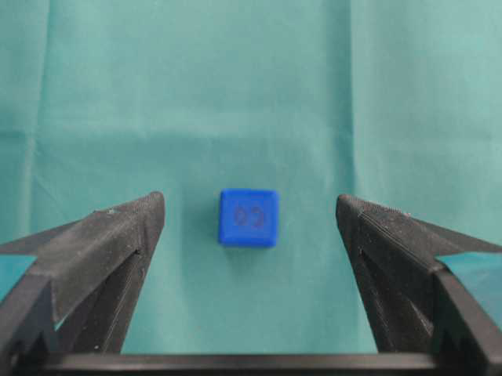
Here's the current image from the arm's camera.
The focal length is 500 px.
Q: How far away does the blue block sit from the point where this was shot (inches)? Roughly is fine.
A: 13
